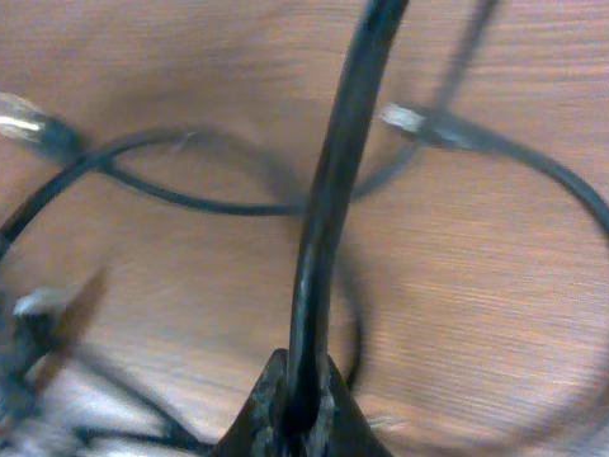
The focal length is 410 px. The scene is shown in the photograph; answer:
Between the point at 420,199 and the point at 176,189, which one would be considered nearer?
the point at 420,199

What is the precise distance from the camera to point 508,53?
182 mm

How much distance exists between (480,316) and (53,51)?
301 mm

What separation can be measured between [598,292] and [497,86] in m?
0.09

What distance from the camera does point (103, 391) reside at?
202 mm

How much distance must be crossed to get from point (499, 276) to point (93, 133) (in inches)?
9.10

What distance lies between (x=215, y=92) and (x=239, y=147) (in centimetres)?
3.9

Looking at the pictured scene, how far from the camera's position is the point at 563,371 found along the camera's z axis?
0.15 metres

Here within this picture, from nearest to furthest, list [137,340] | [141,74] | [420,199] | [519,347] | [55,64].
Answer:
1. [519,347]
2. [420,199]
3. [137,340]
4. [141,74]
5. [55,64]

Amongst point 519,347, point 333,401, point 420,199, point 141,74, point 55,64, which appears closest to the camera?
point 333,401

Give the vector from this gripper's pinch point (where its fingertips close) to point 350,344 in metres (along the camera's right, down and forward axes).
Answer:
(0.019, 0.014, 0.078)

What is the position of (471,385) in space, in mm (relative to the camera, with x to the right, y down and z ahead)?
(64, 60, 157)

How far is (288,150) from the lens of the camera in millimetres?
203

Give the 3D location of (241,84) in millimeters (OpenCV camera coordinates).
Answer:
(-34, -77, 220)

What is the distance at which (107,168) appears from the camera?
23.4 centimetres

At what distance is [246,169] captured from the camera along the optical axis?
8.17 inches

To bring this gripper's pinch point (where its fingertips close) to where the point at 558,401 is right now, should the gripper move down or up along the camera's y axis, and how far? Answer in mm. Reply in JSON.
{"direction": "down", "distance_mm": 28}

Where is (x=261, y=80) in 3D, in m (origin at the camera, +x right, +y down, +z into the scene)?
(-0.022, -0.078, 0.217)

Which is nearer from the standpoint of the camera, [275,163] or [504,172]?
[504,172]

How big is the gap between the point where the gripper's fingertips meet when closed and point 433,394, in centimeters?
8.8

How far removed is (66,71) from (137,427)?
21.9cm

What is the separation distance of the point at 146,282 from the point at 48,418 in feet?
0.28

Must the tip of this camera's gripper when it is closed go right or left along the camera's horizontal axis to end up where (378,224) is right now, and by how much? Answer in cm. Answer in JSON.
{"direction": "right", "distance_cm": 3.3}

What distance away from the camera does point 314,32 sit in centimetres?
21.5

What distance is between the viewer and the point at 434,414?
15.8 centimetres

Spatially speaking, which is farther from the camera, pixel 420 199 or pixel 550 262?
pixel 420 199

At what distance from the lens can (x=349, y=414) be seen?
66 millimetres
